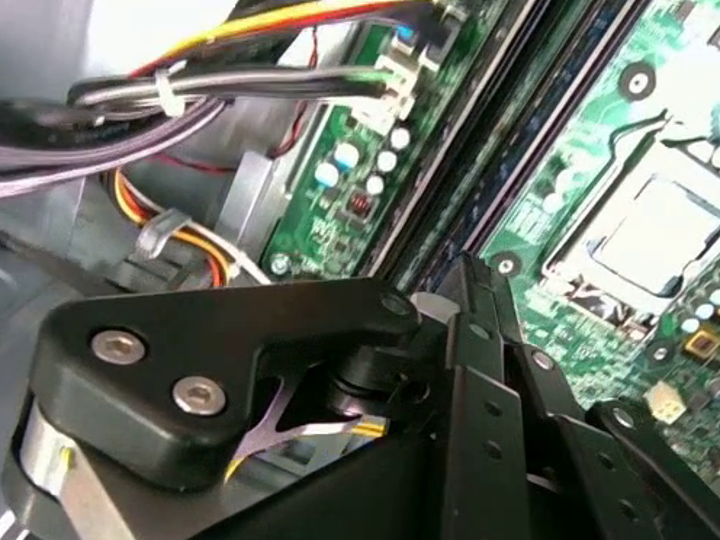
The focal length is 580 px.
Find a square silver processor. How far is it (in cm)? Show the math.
Pixel: (662, 217)
Edge pixels: (608, 294), (701, 163)
Size in the image = √((701 - 608)² + (294 - 163)²) = 161 px
True size ≈ 5.5 cm
Depth = focal length · true size / size in the image = 580 · 5.5 / 161 = 19.8 cm
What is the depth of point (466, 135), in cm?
18.7
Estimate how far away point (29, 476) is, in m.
0.079
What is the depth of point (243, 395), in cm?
7.8
